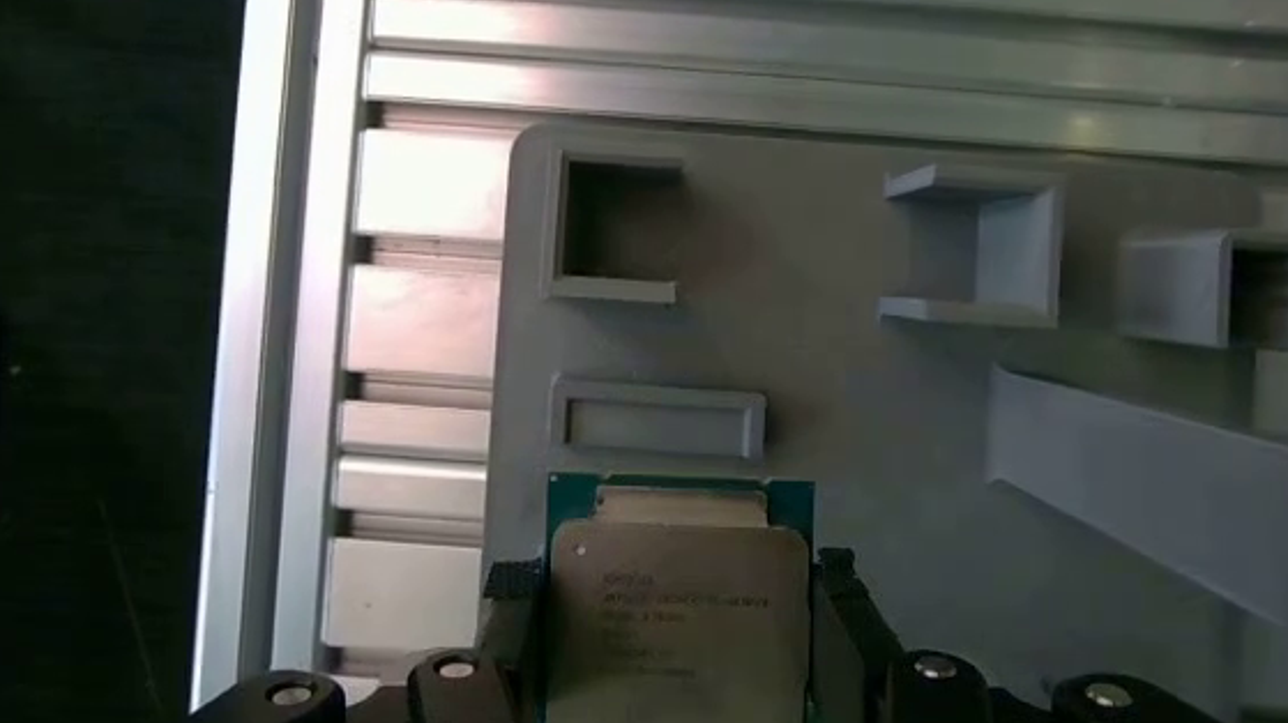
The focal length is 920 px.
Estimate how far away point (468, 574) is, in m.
0.264
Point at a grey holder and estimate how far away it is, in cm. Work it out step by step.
Location: (1252, 286)
Edges: (1224, 347), (1230, 230)
Span in the image = sqrt((1230 - 1224)**2 + (347 - 230)**2) = 117 px
Real span ~ 2.9 cm
Depth = focal length * real span / span in the image = 920 * 2.9 / 117 = 22.8 cm
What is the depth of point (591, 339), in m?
0.260
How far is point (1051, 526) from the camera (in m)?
0.260
